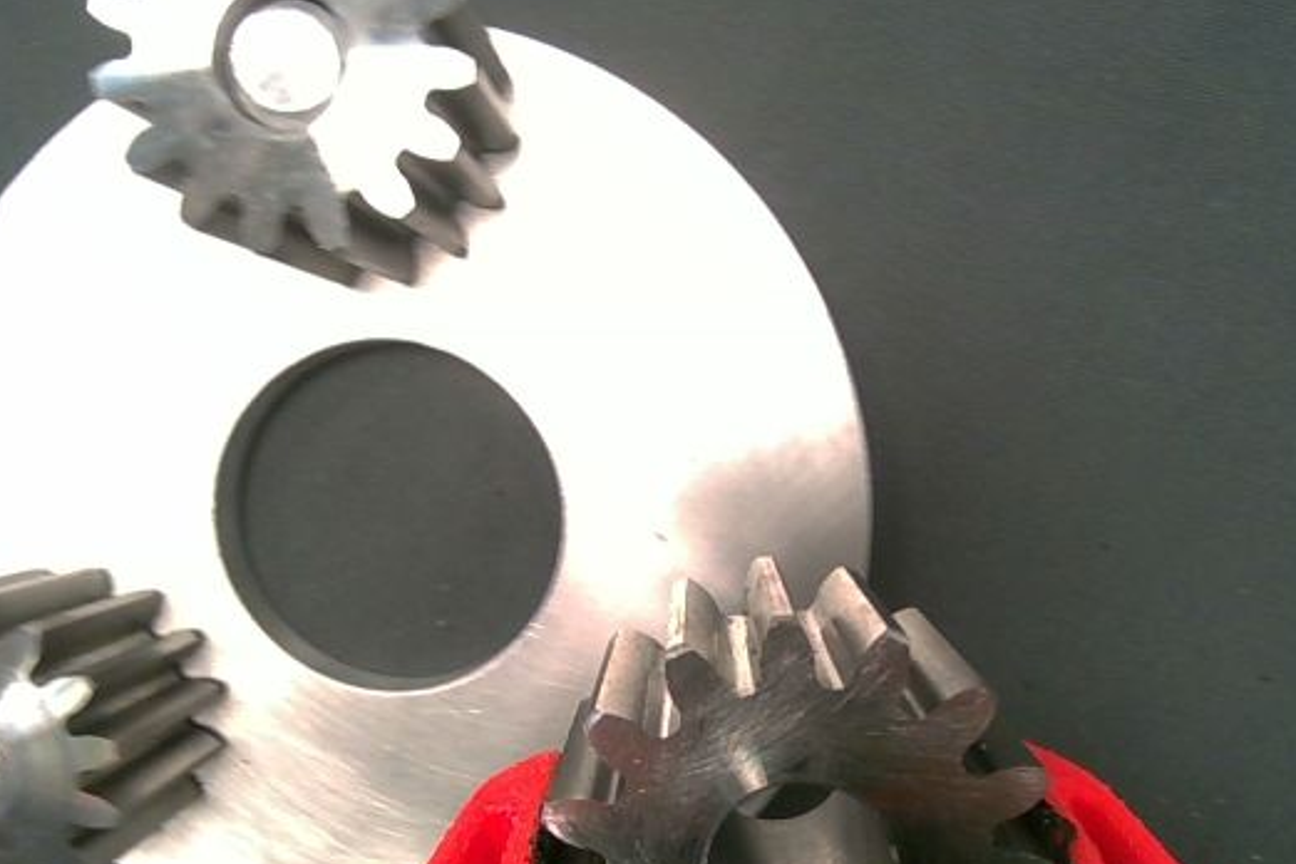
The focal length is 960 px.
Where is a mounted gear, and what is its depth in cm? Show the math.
Position in the image: (321, 93)
Edges: (140, 114), (505, 114)
Apparent span = 505 − 140 = 365 px
Actual span ≈ 4.0 cm
Distance = focal length × actual span ÷ apparent span = 960 × 4.0 ÷ 365 = 10.5 cm
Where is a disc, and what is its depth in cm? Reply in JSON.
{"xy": [634, 294], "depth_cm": 13.1}
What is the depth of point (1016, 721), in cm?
14.5
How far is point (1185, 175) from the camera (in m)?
0.135
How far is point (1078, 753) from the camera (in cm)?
14.6
